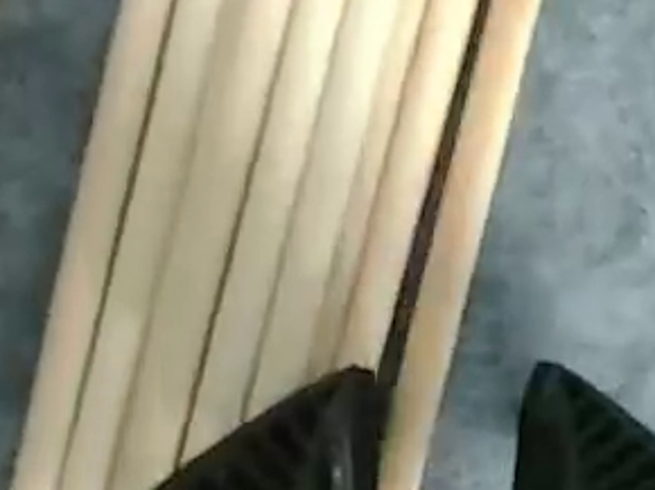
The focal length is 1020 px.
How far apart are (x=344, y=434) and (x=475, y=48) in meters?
0.048

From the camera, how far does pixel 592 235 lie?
0.399 ft

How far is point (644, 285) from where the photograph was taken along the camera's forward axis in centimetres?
12.2

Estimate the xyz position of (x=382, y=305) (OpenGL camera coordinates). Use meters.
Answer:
(0.007, -0.007, -0.124)

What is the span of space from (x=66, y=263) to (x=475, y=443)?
5.4cm

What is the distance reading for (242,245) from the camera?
12.5 cm

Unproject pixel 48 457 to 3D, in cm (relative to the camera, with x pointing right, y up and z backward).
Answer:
(-3.3, -2.6, -12.9)

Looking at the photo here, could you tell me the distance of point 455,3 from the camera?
0.390ft

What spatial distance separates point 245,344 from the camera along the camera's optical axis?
12.5 centimetres

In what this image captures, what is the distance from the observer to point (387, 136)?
0.123 meters

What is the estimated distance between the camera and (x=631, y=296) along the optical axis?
0.122m

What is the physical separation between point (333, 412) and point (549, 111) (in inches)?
1.74

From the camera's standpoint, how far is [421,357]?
0.405 feet

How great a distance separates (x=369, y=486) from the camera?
0.393ft

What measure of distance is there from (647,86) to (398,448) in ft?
0.175

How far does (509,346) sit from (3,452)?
0.207 ft

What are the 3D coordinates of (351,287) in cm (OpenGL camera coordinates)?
(0.3, -0.5, -12.5)

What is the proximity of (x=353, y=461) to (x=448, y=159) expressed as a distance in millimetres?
38
